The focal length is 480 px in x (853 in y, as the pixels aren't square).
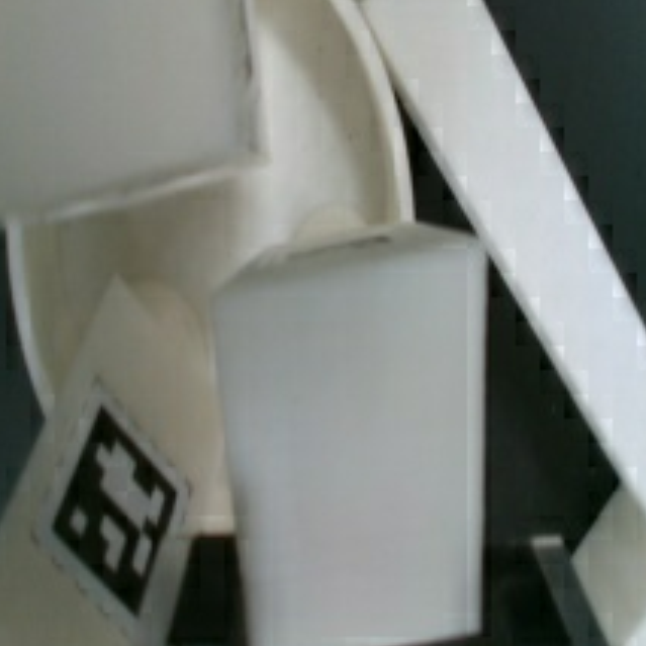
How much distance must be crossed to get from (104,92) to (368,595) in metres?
0.054

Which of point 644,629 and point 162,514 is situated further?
point 644,629

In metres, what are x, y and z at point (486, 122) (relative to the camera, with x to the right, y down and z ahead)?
(0.042, -0.029, 0.121)

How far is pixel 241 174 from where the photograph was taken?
5.44 inches

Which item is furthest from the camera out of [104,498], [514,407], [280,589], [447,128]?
[514,407]

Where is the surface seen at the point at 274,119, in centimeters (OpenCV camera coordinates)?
(-1.4, -3.3, 13.6)

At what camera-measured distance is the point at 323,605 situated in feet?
0.248

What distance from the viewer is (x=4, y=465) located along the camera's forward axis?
0.524ft

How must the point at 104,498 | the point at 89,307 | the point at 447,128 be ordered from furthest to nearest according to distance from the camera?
the point at 89,307
the point at 447,128
the point at 104,498

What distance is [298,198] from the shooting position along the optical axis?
0.142 m

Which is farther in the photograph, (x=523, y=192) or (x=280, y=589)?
(x=523, y=192)

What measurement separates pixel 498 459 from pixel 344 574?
4.90 inches

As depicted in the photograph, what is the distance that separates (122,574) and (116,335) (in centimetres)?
3.3

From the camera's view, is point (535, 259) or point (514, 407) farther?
point (514, 407)

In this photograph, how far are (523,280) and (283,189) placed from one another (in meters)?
0.069

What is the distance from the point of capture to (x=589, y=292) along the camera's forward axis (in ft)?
0.444

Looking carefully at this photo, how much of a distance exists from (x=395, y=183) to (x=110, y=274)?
0.087 meters

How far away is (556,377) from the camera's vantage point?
0.581ft

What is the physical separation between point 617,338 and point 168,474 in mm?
126

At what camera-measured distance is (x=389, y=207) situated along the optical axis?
0.449 feet

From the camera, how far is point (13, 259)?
12.1 cm

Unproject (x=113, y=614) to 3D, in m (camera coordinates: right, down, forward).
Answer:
(-0.040, 0.031, 0.092)

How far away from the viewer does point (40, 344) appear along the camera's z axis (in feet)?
0.415
